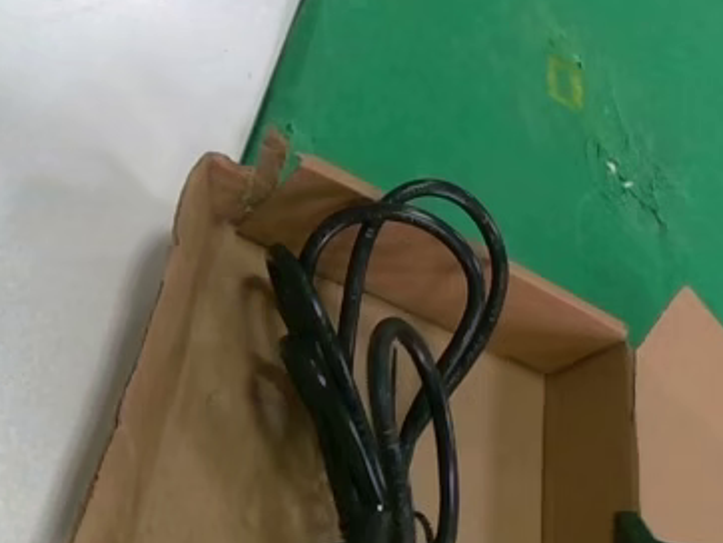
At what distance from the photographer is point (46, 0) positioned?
317mm

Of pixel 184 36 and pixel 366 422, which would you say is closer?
pixel 366 422

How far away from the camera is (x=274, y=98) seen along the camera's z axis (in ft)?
1.17

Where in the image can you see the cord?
[386, 366]

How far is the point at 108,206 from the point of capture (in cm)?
29.7

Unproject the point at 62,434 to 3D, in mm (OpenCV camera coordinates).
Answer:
(-94, 51, 260)

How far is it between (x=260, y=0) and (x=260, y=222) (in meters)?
0.14

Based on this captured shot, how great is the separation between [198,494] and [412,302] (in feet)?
0.39

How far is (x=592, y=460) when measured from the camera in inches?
13.31

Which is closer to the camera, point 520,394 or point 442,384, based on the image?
point 442,384

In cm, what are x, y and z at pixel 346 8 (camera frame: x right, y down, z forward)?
(-0.7, -13.5, 40.1)

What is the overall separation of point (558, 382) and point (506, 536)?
0.08 m

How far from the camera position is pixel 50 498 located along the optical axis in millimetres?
251

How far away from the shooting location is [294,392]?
0.984ft

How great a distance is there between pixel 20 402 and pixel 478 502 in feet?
0.60

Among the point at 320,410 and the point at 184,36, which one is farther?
the point at 184,36

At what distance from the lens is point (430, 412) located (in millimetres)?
283

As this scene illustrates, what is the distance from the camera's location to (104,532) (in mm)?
210
